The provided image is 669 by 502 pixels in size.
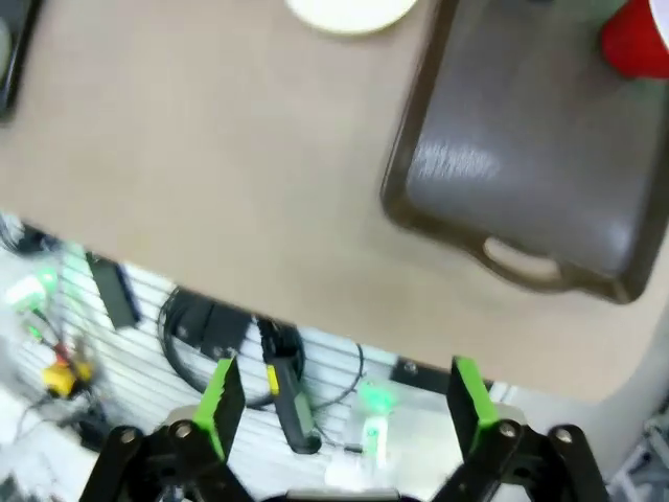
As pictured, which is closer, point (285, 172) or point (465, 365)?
point (465, 365)

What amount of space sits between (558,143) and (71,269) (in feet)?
2.464

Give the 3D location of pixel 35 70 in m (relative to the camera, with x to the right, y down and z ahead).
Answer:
(-0.397, -0.246, 0.333)

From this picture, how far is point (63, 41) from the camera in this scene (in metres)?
0.320

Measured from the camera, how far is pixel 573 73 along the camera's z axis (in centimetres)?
27.4

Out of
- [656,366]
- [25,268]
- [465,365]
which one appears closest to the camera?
[465,365]

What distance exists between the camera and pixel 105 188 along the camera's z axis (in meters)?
0.363

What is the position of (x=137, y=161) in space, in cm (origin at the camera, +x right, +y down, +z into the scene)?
(-21.2, -10.2, 35.0)

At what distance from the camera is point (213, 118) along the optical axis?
330 mm

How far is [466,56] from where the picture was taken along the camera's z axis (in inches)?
11.23

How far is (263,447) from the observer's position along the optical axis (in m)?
0.612

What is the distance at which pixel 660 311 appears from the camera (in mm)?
321

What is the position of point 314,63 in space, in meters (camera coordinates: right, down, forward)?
(-0.023, -0.174, 0.306)

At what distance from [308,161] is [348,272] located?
0.108 metres

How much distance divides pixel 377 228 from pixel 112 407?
0.679 metres

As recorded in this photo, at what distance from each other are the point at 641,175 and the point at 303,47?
0.350 m

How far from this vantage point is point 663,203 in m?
0.280

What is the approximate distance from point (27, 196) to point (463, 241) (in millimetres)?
533

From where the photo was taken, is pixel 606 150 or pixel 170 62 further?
pixel 170 62

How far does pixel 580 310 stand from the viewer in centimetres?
33.4

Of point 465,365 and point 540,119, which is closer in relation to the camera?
point 465,365

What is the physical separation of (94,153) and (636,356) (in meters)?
0.664

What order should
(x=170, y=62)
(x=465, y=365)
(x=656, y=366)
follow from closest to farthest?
(x=465, y=365), (x=170, y=62), (x=656, y=366)
